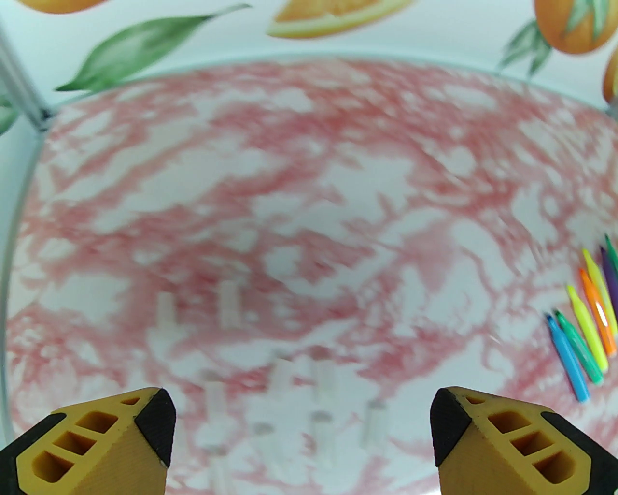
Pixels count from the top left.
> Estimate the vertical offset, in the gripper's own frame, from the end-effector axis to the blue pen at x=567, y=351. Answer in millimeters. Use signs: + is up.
-108
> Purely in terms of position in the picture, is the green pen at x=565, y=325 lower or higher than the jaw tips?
Higher.
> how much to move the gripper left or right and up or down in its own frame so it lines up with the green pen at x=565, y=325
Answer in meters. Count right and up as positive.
[0.273, -0.090]
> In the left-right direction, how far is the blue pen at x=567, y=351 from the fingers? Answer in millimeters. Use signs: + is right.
271
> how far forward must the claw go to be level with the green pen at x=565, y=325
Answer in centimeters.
9.9
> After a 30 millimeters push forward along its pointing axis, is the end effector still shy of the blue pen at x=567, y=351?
Yes.
